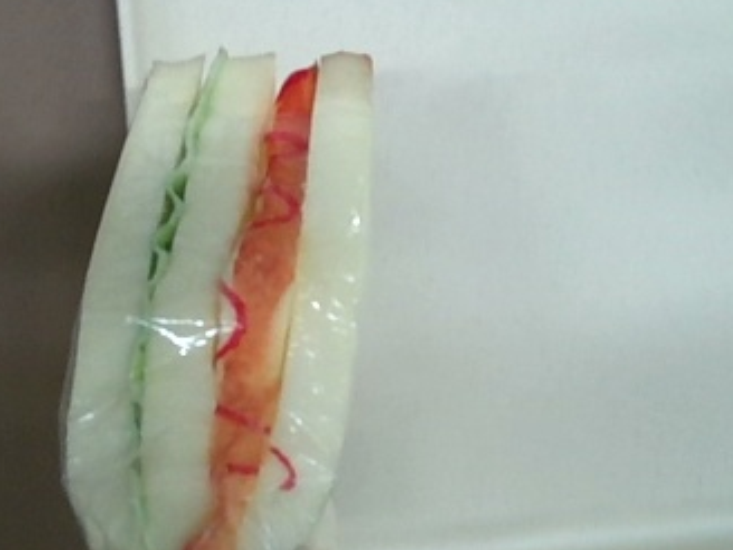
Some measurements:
camera range gap the surface at <640, 492> over the surface at <271, 298> (cm): 14
the surface at <678, 260> camera depth (cm): 27
more distant of the surface at <662, 454> / the surface at <343, 108>: surface at <662, 454>
